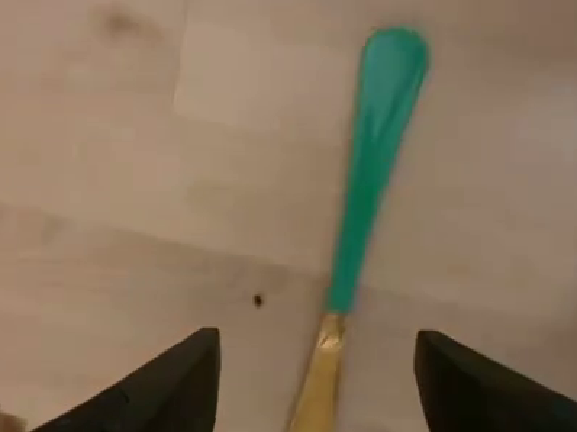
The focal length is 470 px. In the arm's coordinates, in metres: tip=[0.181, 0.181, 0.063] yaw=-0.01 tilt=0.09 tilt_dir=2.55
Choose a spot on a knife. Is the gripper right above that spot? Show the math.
Knife: pixel (348, 296)
Going straight down, the gripper lands at: (317, 257)
Offset right in the picture ≈ 0.012 m
Offset up in the picture ≈ -0.014 m
Picture right, in the arm's axes = (cos(yaw), sin(yaw)) = (cos(-0.01), sin(-0.01)) = (1.000, -0.010)
Picture up, in the arm's axes = (-sin(yaw), cos(yaw)) = (0.010, 1.000)
Move = offset right × picture right + offset up × picture up = 0.012 × (1.000, -0.010) + (-0.014) × (0.010, 1.000) = (0.012, -0.014) m
Target = tip + move = (0.181, 0.181) + (0.012, -0.014) = (0.193, 0.167) m
Length of the move = √(0.012² + (-0.014)²) = 0.018 m
Lined up (within 0.02 m)? 0.018 < 0.02, so yes
